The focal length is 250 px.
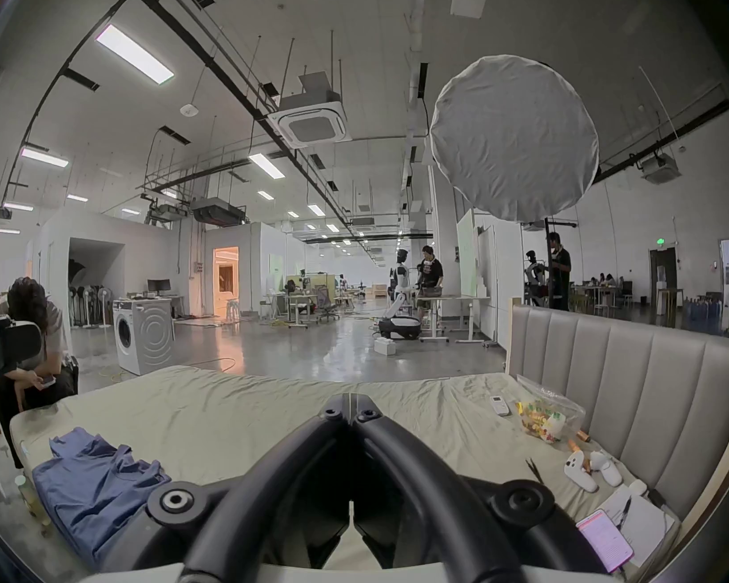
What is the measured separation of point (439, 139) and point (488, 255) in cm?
308.1

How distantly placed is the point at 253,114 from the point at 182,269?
5.739 meters

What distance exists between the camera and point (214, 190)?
6718 mm

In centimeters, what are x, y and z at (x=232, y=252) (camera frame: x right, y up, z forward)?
(-424.4, 126.6, 730.7)

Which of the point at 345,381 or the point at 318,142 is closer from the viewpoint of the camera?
the point at 345,381

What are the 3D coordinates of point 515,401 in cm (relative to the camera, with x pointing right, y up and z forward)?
(59.2, -42.7, 81.6)

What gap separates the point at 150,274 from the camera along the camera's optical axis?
5660 millimetres

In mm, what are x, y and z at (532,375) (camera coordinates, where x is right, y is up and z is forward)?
(708, -349, 874)

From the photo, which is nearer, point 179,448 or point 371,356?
point 179,448

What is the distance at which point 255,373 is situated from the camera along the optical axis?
2.608 meters

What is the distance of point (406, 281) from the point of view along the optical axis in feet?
14.003

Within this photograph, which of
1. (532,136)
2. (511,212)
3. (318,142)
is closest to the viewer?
(532,136)

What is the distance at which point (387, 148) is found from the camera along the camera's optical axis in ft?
21.935

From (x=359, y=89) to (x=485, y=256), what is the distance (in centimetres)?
437.9

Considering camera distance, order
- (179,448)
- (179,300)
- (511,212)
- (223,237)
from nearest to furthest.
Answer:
(179,448)
(511,212)
(179,300)
(223,237)

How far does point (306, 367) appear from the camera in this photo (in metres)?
2.933

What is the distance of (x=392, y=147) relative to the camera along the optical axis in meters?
6.610

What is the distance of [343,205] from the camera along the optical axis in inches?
341.66

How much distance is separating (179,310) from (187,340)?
333.2 cm

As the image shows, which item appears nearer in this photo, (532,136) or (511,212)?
(532,136)

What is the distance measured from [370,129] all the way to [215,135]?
4.226 meters

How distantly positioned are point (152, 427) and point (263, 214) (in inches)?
327.66

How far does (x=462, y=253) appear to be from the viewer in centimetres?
455.5
